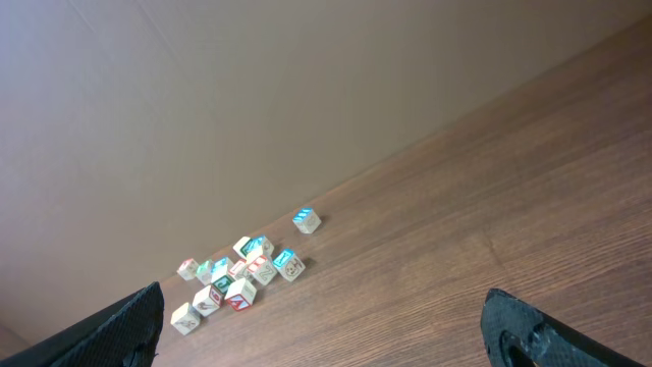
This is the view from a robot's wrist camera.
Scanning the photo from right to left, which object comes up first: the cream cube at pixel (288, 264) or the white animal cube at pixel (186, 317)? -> The cream cube
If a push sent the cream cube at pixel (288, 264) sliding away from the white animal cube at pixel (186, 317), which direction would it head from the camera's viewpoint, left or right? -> Right
